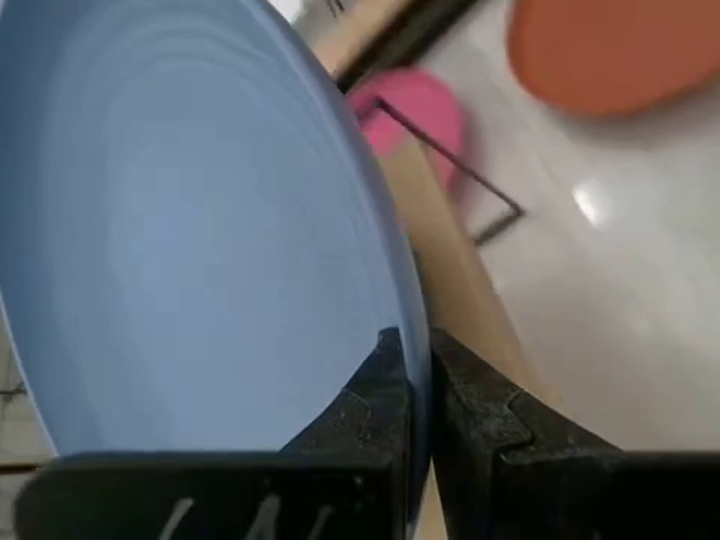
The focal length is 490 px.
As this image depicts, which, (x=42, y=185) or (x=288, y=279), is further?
(x=42, y=185)

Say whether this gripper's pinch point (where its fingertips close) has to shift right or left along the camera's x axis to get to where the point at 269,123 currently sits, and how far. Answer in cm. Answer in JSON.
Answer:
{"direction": "left", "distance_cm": 3.7}

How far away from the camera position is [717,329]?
10.89 inches

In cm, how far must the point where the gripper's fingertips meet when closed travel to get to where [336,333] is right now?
3.3

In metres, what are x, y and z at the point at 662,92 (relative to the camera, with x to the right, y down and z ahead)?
(0.201, -0.118, 0.314)

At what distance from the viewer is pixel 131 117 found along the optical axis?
165 mm

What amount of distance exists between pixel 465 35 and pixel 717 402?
1.258 feet

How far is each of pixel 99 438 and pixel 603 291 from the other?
30.7 cm

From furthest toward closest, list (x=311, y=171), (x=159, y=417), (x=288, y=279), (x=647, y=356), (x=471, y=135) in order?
(x=471, y=135) > (x=647, y=356) > (x=159, y=417) > (x=288, y=279) > (x=311, y=171)

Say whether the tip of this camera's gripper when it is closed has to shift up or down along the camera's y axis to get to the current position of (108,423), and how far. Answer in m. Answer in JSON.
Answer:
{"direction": "down", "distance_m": 0.043}

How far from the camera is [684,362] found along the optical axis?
28.4 centimetres

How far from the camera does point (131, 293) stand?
0.644 ft

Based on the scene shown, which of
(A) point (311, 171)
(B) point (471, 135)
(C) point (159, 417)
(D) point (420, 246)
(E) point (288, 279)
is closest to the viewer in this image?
(A) point (311, 171)

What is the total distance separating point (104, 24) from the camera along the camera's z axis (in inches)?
5.99

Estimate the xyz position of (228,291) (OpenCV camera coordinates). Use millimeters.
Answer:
(-44, 7, 163)

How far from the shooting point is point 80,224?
7.90 inches

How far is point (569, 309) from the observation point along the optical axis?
34.0 centimetres

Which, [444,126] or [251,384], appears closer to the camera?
[251,384]

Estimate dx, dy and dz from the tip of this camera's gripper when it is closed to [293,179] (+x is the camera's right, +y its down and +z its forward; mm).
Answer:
(-31, -44, 21)

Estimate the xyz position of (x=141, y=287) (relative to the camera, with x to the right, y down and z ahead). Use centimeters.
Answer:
(-8.5, 0.7, 19.2)

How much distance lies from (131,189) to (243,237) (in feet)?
0.191

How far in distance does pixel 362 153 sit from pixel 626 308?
29.2 centimetres

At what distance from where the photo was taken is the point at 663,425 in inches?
11.12

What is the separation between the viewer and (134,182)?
0.583 feet

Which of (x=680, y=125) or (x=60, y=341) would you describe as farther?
(x=680, y=125)

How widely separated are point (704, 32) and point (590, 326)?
0.690 ft

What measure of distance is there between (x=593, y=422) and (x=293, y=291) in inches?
10.09
